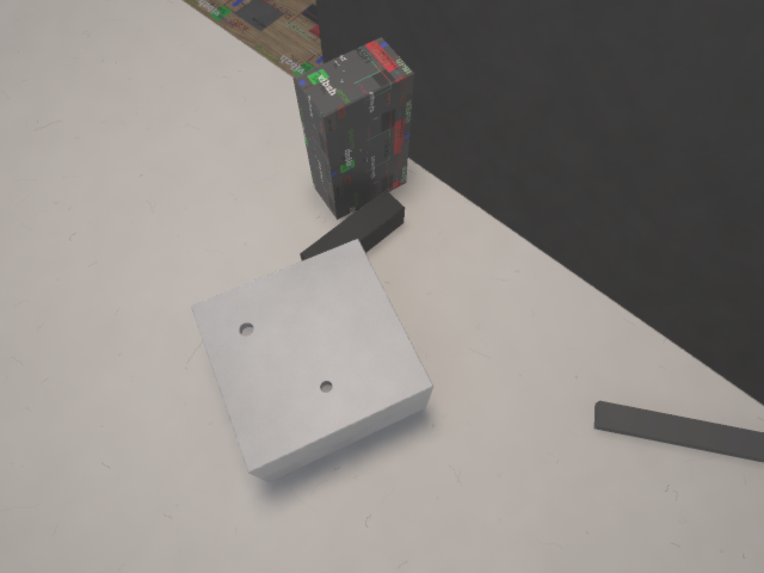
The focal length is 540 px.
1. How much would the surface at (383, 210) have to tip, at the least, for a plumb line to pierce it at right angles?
0 deg
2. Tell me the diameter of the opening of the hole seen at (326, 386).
0.6 centimeters
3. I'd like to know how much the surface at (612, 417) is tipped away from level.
0 deg
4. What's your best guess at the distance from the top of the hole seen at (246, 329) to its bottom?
0.6 centimeters
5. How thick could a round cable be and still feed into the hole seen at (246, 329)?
0.8 centimeters
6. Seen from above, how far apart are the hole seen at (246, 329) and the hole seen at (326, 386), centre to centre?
5.2 centimeters
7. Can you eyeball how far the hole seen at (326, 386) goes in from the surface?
0.8 centimeters
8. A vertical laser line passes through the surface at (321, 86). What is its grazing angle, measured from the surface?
90 deg
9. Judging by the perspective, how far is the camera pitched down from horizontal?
65 deg
